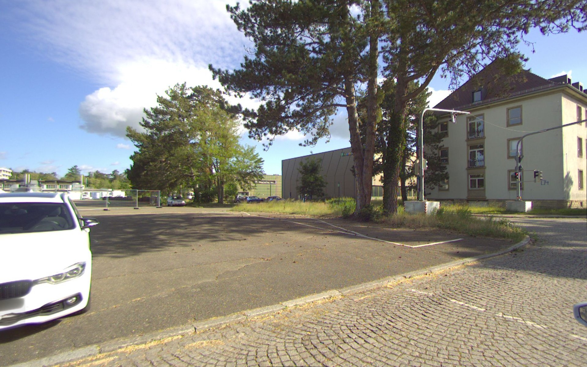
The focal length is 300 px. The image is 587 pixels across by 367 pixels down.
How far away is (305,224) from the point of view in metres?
12.4

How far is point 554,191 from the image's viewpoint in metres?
30.9

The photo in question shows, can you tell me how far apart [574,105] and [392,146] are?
1307 inches

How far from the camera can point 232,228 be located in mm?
11046

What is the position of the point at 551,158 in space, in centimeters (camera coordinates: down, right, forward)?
(-271, 2649, 3116)

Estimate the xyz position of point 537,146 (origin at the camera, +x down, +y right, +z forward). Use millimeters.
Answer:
(-4086, 25831, 32151)

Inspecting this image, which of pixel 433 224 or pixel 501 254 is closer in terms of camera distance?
pixel 501 254

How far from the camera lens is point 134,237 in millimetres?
9002

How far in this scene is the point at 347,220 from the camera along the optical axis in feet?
46.4

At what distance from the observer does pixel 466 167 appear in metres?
38.2

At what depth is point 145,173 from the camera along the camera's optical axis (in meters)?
47.8

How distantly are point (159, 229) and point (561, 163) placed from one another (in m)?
38.1

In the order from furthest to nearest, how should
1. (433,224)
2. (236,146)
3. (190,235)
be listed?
1. (236,146)
2. (433,224)
3. (190,235)

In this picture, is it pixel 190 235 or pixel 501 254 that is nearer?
pixel 501 254

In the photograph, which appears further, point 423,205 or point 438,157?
point 438,157

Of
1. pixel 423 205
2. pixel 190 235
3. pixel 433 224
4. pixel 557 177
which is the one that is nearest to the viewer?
pixel 190 235

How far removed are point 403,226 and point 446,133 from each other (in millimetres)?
33619

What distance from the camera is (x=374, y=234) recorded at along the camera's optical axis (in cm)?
1005

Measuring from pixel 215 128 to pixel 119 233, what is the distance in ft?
106

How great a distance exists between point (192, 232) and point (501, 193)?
3703 centimetres

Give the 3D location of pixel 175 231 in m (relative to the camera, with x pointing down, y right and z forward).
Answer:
(1.45, -3.96, 9.88)

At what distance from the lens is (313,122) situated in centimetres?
1339

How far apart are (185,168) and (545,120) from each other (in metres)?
47.8
